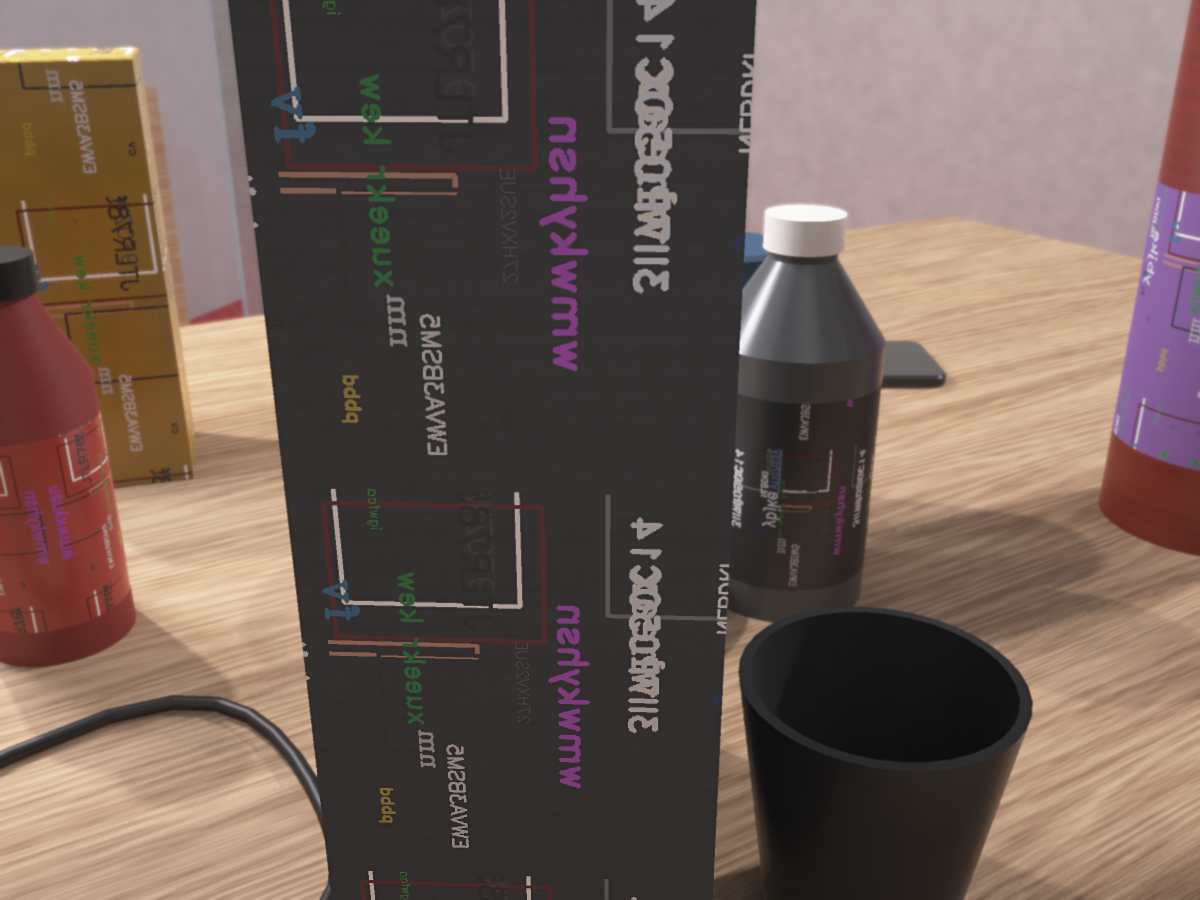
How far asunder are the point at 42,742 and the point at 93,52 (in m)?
0.33

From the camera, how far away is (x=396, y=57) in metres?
0.13

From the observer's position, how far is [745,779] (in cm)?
37.3

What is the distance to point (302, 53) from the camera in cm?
13.0

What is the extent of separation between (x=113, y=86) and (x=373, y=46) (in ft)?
1.45

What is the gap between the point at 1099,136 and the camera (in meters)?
3.65

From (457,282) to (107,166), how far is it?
448mm

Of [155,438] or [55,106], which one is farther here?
[155,438]

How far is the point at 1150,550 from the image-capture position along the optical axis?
0.52 meters

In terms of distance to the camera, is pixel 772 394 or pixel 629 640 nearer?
pixel 629 640

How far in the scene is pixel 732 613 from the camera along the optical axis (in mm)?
468

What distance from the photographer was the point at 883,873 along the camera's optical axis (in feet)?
0.91

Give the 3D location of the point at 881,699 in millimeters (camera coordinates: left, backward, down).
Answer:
(-80, -328, 71)

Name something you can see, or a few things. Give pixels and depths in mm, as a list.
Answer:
- box (99, 242): 534 mm
- bottle (803, 423): 427 mm

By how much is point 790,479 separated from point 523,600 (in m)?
0.29

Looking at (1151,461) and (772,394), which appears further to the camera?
(1151,461)

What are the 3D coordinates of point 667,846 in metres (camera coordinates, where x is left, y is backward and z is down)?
(-0.010, -0.171, 0.059)

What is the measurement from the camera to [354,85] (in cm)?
13.1
